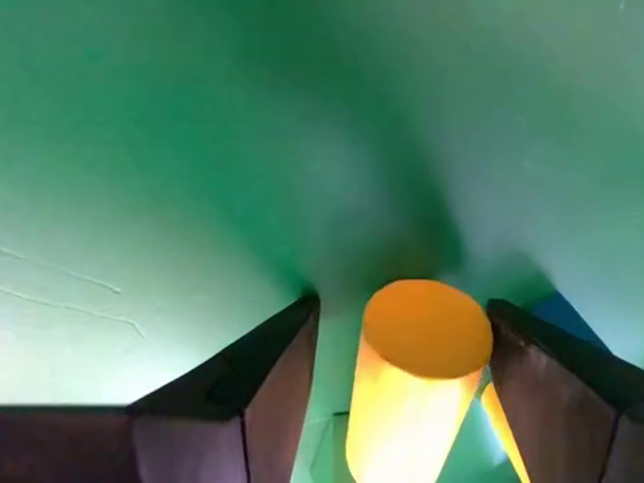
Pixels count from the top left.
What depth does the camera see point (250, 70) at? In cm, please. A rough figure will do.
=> 7cm
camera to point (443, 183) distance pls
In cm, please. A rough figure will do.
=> 9cm
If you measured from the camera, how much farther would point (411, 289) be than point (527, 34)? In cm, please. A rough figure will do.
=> 3cm
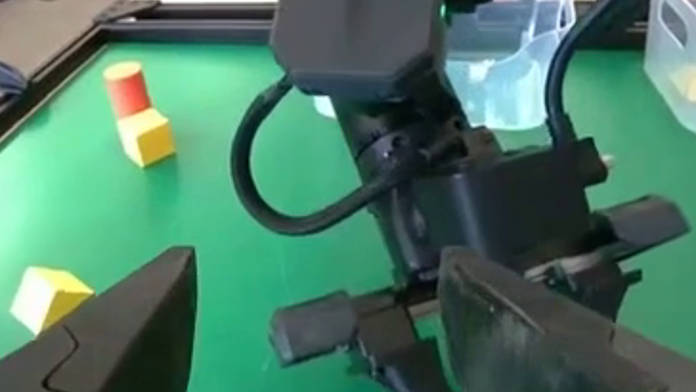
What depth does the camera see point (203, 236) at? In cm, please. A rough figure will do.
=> 39cm
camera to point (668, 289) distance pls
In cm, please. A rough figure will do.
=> 35cm
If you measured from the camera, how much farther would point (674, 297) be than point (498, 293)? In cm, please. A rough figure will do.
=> 25cm
